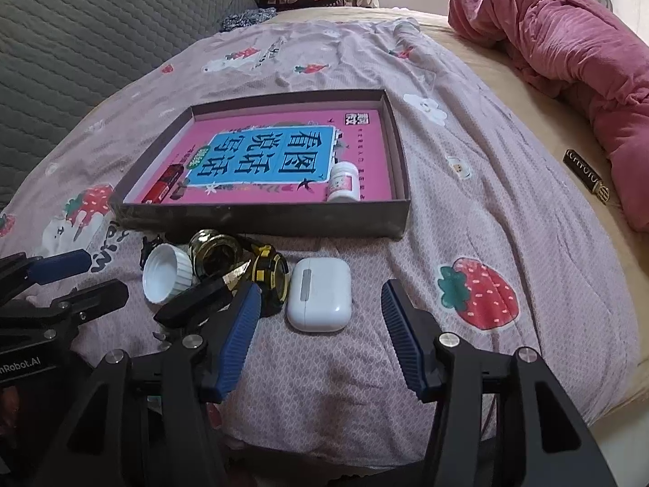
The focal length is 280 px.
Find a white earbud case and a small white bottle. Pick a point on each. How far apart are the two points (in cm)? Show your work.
White earbud case: at (320, 294), depth ≈ 18.2 cm
Small white bottle: at (343, 181), depth ≈ 22.3 cm
Gap across the image ≈ 8.2 cm
Depth gap = 22.3 − 18.2 = 4.1 cm
Distance = √(gap across the image² + depth gap²) = √(8.2² + 4.1²) = 9.2 cm
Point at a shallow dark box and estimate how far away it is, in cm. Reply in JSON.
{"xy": [258, 217], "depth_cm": 22.1}
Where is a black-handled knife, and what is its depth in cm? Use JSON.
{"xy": [199, 299], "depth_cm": 17.9}
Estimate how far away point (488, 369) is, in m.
0.063
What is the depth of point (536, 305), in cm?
16.8
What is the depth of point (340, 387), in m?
0.152
